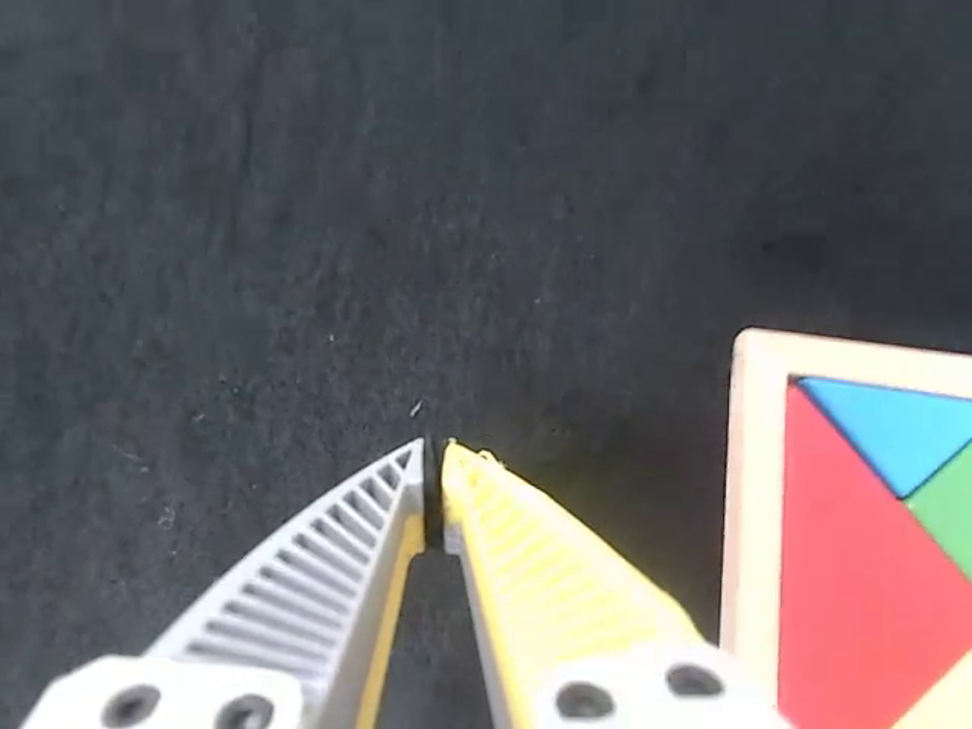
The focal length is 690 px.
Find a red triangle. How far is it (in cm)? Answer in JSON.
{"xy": [875, 603], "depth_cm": 15.4}
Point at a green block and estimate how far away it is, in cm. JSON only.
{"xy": [939, 504], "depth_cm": 15.9}
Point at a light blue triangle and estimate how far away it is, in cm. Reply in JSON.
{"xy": [905, 432], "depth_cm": 16.2}
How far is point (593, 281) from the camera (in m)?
0.174
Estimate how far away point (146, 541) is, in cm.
16.0
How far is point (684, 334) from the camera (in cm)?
17.1
